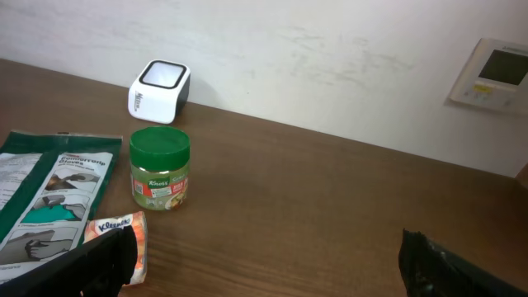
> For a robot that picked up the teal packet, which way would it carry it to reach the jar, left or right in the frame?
right
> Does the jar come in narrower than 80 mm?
yes
